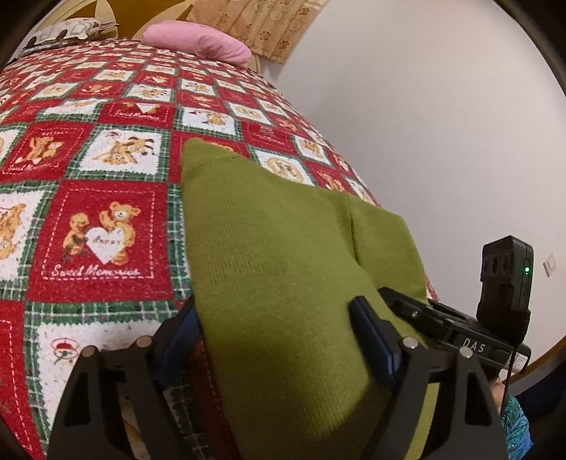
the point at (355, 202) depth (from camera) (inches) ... 7.8
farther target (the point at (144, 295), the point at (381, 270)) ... point at (381, 270)
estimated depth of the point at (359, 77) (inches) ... 47.6
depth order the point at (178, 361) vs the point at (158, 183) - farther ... point at (158, 183)
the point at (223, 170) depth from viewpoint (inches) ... 5.6
